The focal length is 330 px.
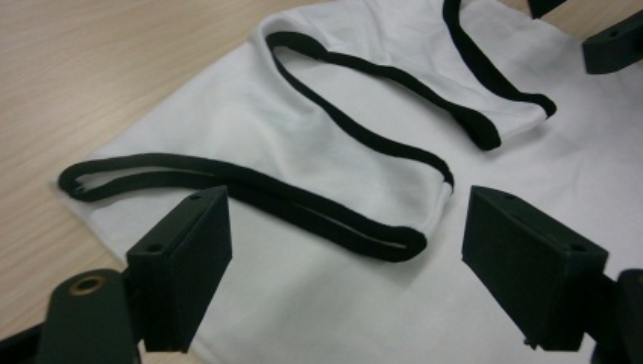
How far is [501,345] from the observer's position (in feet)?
0.427

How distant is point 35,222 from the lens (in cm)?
16.2

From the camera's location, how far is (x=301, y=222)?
0.159 meters

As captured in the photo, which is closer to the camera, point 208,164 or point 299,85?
point 208,164

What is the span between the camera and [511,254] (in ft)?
0.256

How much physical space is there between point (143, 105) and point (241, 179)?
3.89 inches

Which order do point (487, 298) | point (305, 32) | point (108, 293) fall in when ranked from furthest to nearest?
1. point (305, 32)
2. point (487, 298)
3. point (108, 293)

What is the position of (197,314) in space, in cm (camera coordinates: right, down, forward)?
(-2.9, 3.1, 7.7)

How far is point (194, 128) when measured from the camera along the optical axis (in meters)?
0.196

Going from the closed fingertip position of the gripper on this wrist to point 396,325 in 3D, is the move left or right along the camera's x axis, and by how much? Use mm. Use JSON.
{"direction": "right", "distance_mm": 21}

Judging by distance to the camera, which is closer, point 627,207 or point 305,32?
point 627,207

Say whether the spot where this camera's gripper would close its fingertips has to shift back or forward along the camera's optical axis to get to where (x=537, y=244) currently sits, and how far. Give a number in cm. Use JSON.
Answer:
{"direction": "back", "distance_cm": 4.4}

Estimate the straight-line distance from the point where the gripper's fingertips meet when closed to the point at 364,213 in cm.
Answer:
5.2

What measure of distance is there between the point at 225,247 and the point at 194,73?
0.574ft

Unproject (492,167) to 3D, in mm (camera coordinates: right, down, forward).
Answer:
(94, -8, 181)

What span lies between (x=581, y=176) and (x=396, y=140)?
10.1 centimetres

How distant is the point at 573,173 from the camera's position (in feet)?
0.587

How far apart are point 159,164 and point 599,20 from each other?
0.358 m

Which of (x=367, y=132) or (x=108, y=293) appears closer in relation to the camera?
(x=108, y=293)

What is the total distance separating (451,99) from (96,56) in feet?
0.827

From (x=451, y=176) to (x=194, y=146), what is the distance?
14.3 cm

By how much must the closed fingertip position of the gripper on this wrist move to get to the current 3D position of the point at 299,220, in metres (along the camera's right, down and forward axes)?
(-0.020, 0.011, 0.045)

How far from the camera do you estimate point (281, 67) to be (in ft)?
0.708

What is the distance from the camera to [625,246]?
15.5 cm

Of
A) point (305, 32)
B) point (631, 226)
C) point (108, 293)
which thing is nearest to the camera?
point (108, 293)

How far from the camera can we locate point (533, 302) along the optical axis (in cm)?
7.1

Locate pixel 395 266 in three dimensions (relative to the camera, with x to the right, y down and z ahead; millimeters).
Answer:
(33, 38, 148)
